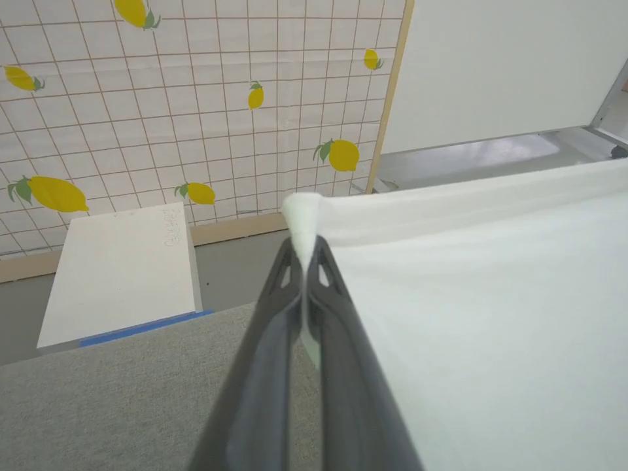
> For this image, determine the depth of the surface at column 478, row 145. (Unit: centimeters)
130.8
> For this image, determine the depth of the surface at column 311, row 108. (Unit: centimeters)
64.3
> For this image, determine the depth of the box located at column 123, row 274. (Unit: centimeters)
52.6
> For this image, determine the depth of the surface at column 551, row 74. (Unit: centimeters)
106.3
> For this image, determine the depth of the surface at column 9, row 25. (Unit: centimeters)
38.3
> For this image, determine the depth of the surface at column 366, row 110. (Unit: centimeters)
69.7
